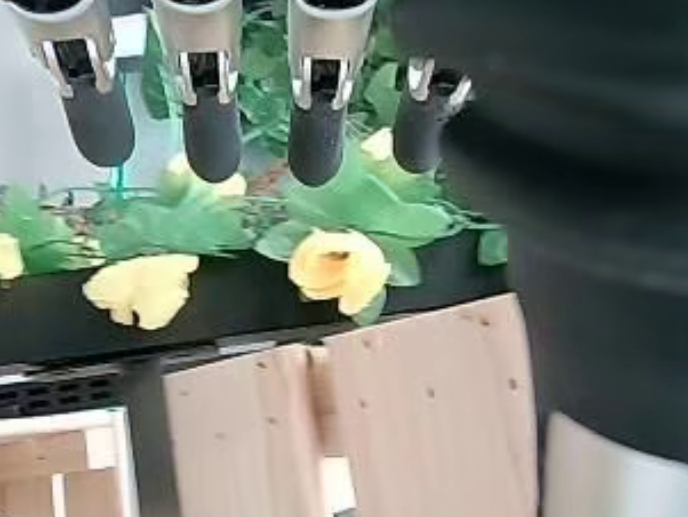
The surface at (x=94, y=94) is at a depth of 158 millimeters.
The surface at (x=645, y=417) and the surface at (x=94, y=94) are 134 millimeters apart.
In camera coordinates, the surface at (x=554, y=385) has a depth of 68 millimeters.
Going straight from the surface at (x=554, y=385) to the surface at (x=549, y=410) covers 3 millimeters.
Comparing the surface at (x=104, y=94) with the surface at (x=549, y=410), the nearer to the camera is the surface at (x=549, y=410).
